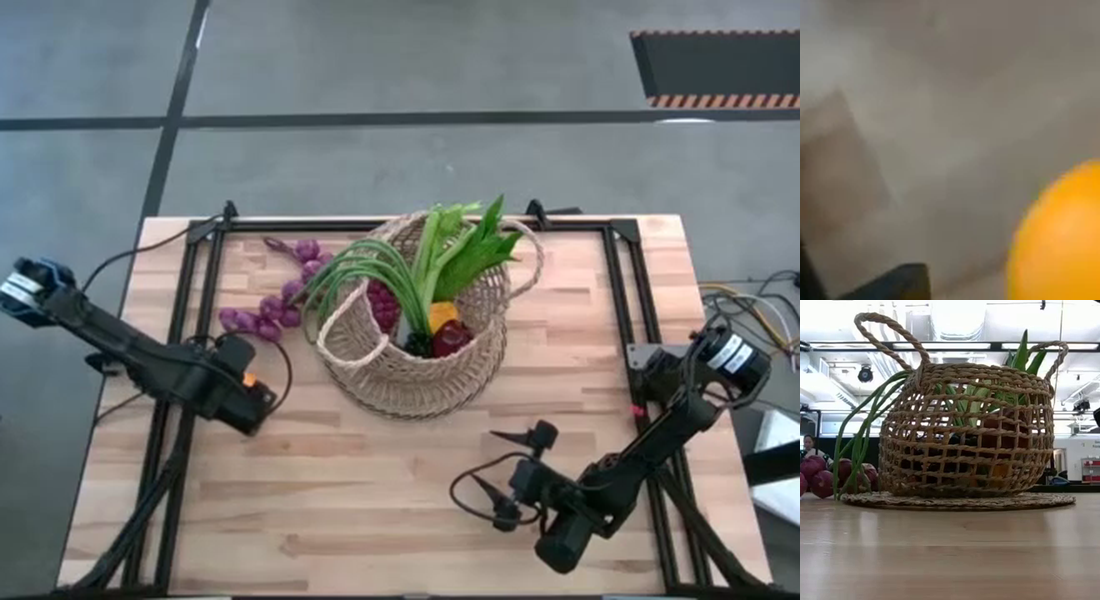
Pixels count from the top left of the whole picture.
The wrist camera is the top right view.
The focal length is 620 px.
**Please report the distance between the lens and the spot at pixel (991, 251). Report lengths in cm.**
About 18 centimetres

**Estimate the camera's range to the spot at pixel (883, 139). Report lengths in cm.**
About 20 centimetres

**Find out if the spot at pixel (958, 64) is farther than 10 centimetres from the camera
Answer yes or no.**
Yes

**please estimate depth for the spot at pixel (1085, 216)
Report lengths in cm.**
About 14 centimetres

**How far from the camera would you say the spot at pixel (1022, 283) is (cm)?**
About 14 centimetres

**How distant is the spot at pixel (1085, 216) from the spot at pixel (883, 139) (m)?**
About 0.08 metres

